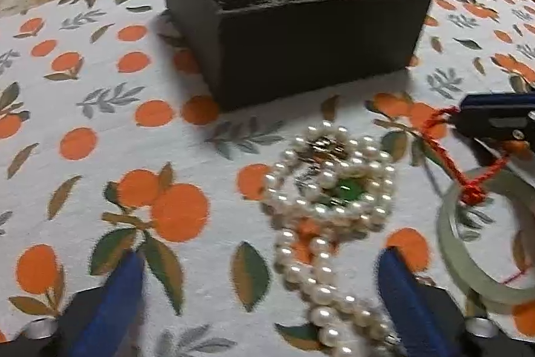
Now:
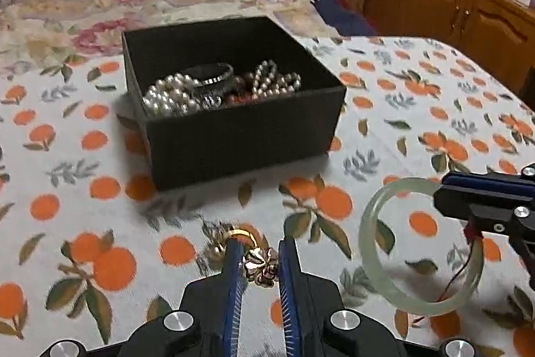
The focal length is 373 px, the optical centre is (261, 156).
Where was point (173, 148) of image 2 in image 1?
[246, 53]
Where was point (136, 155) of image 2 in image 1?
[189, 75]
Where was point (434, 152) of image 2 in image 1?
[510, 73]
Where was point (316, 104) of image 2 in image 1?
[403, 7]
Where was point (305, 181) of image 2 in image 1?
[392, 97]
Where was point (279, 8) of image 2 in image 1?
out of view
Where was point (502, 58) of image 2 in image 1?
out of view
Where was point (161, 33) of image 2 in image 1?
out of view
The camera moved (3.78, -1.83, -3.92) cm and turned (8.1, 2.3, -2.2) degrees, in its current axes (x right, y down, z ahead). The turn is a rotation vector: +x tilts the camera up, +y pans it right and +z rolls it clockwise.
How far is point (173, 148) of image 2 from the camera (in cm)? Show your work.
In image 1: (246, 53)
Lens distortion: small
Without the rotation = (246, 53) rotated by (-8.1, -2.3, 2.2) degrees = (234, 107)
Shift in x = 234 - 173 = 61 px
Pixels from centre = 234 - 261 = -27 px
Depth = (focal length · move right - pixels from centre · move ahead) / shift = (373 · 3.78 - (-27) · (-3.92)) / 61 = (1409.94 - 105.84) / 61 = 1304.1 / 61 = 21.4 cm
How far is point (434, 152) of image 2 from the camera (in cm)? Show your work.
In image 1: (510, 73)
Lens distortion: too large to triangulate
Estimated depth ≈ 28.8 cm
